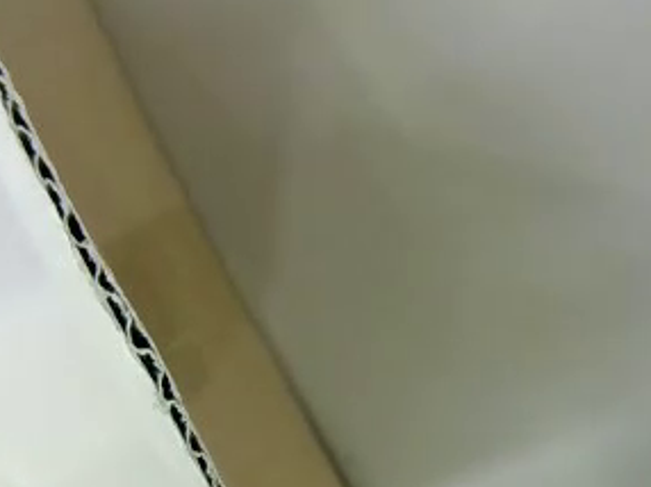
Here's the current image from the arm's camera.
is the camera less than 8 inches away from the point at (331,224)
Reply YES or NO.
NO.
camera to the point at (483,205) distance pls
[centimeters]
29 centimeters.
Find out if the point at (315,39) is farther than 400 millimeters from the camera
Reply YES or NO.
NO.
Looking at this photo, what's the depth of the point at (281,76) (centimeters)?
29 centimeters.
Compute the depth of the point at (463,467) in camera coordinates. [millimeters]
308 millimeters.
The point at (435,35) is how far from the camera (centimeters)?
28 centimeters.
